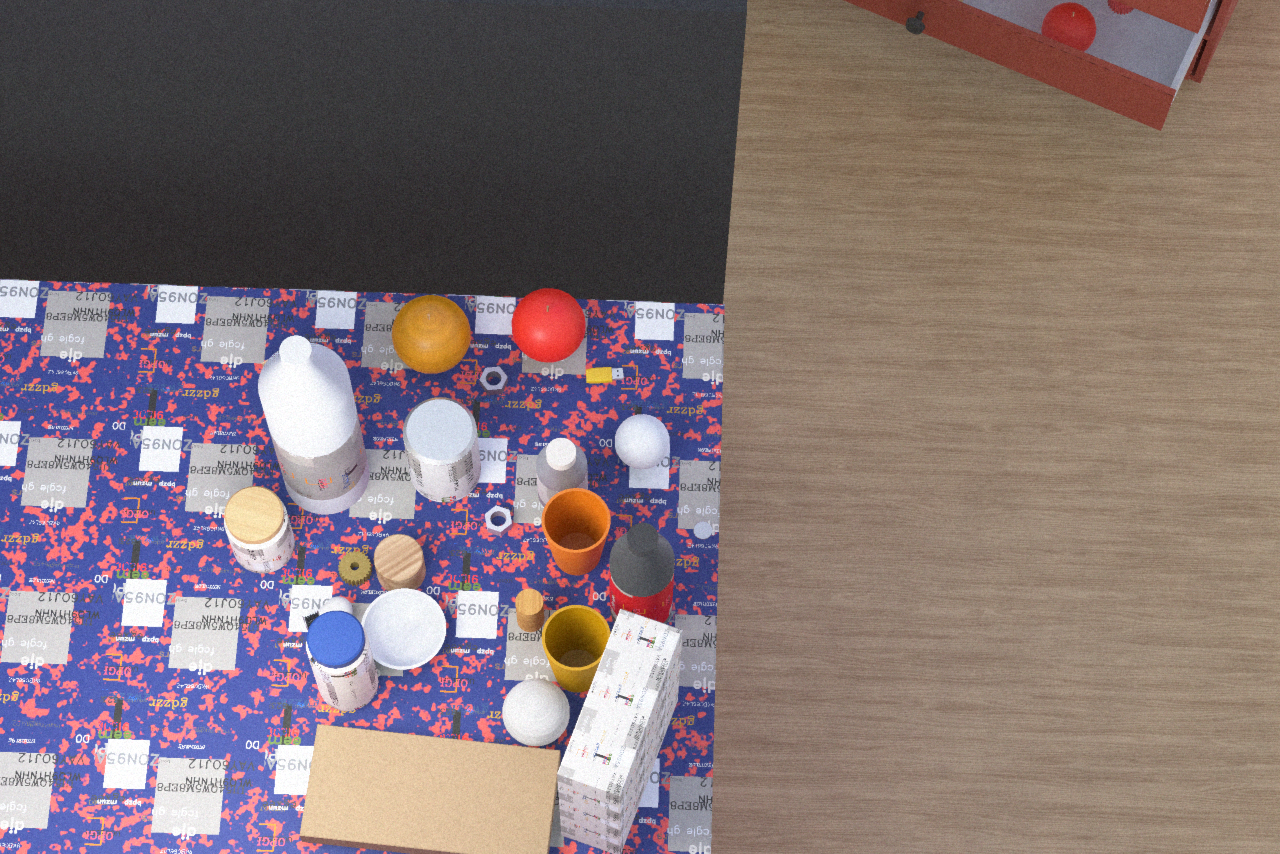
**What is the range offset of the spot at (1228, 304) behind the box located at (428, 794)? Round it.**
Just about 1.1 m.

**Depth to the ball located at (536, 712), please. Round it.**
Roughly 2.7 m.

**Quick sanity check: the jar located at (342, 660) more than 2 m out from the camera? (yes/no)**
yes

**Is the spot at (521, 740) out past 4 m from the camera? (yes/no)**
no

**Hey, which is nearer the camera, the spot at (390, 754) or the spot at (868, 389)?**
Going with the spot at (390, 754).

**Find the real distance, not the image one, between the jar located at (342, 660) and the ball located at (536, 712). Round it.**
Around 0.2 m.

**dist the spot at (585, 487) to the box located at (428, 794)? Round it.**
Around 0.4 m.

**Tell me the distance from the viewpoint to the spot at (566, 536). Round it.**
It's roughly 2.9 m from the lens.

